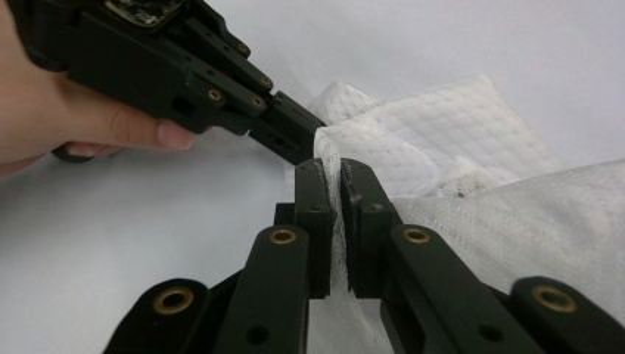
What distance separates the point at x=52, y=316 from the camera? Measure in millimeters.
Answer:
162
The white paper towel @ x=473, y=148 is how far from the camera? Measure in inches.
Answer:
6.7
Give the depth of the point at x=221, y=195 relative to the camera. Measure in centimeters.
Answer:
17.9
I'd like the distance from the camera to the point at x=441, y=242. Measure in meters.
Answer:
0.071
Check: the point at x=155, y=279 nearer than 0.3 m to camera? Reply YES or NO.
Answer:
YES
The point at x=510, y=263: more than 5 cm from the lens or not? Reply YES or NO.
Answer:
YES
